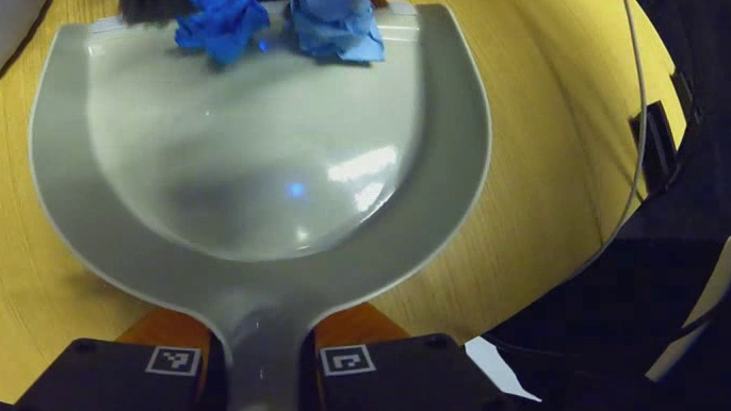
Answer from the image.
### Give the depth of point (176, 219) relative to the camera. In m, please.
About 0.127 meters

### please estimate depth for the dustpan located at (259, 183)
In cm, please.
About 13.6 centimeters

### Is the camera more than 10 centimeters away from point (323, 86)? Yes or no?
Yes

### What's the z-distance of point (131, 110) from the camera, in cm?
About 11.6 centimeters

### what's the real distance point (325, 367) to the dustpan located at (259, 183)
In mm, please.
About 90 millimeters

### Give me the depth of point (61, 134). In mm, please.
About 94 millimeters

